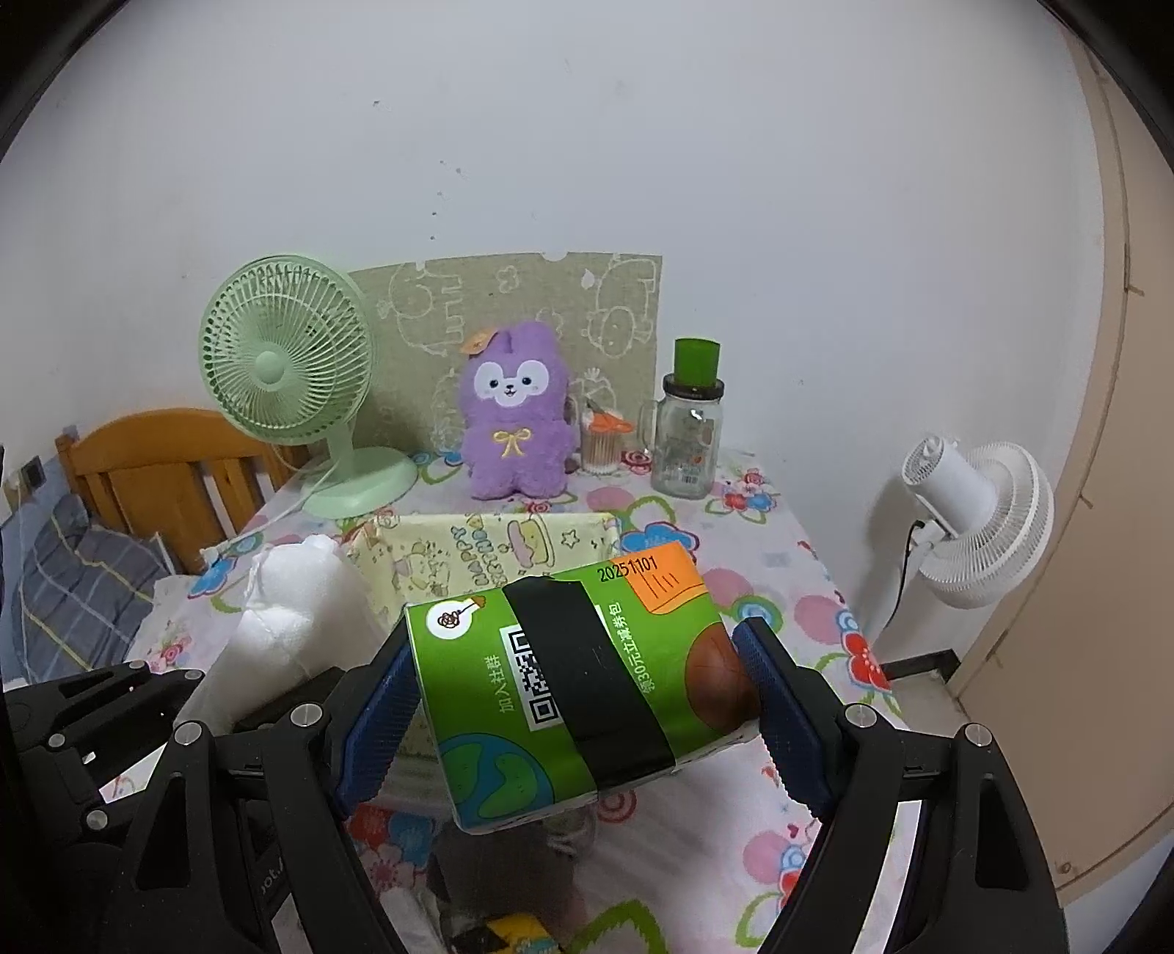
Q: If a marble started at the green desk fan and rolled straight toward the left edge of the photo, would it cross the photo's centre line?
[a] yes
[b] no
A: b
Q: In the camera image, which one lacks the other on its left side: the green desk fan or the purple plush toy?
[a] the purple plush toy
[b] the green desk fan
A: b
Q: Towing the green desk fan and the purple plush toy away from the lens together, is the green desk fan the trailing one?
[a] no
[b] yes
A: b
